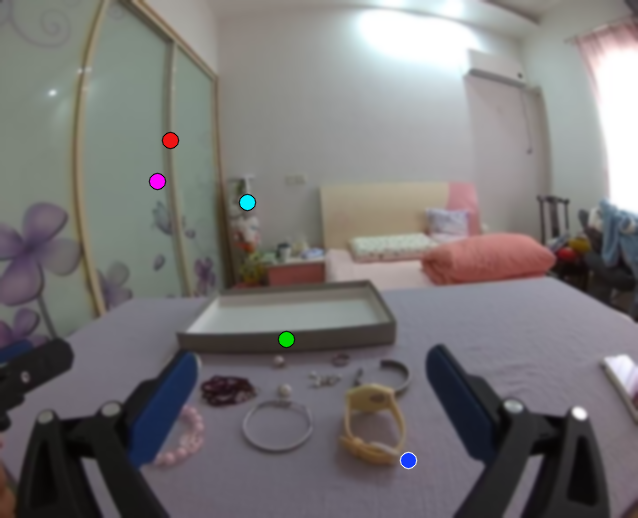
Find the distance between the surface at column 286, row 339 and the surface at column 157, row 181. 1.46 m
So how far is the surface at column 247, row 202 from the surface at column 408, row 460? 2.20 m
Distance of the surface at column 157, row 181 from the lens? 1.37 m
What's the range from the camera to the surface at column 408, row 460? 0.18 m
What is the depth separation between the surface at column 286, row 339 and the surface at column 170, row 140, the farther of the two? 1.07 m
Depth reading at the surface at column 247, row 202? 2.18 m
